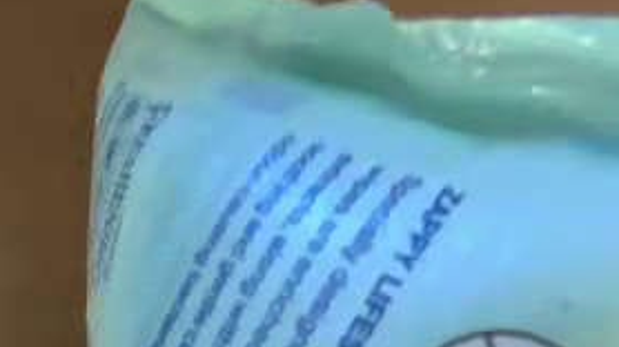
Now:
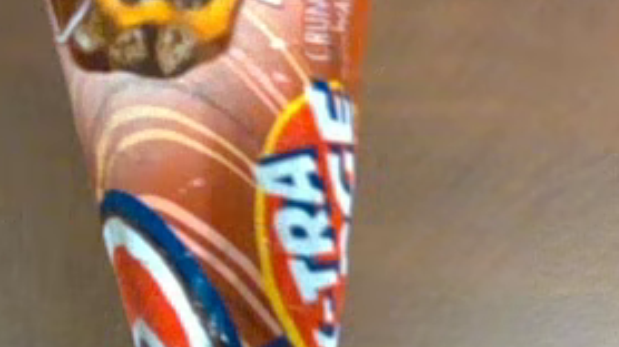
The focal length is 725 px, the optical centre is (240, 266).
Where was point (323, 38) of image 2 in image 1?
moved
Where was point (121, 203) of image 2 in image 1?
moved
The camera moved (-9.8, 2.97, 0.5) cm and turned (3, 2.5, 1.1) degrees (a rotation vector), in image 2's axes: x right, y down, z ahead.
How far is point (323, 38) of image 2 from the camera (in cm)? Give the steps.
Same point in image 1: it moved, so can't triangulate
Estimated depth ≈ 6.8 cm
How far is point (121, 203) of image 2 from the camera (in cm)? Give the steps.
Same point in image 1: it moved, so can't triangulate
Estimated depth ≈ 7.0 cm
